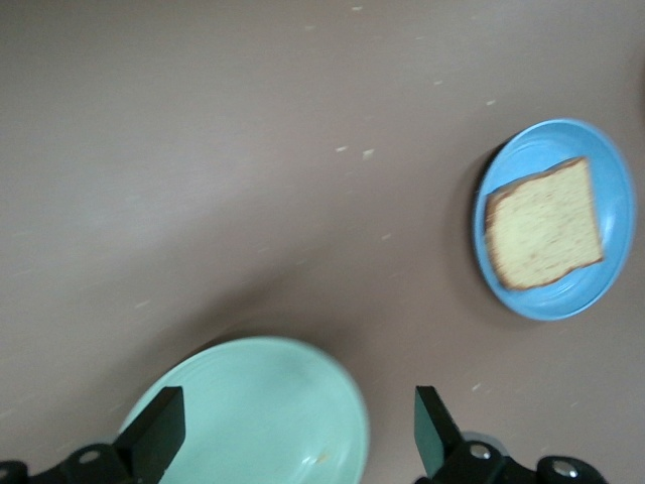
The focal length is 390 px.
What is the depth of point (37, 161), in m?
0.265
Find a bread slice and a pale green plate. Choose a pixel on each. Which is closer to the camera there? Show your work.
Bread slice: at (542, 236), depth ≈ 36.8 cm
Pale green plate: at (276, 415), depth ≈ 32.5 cm
Compare the depths: 32.5 < 36.8
Answer: pale green plate
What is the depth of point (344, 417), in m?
0.338
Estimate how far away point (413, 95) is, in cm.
35.4
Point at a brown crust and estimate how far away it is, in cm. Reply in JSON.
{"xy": [502, 192], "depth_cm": 36.4}
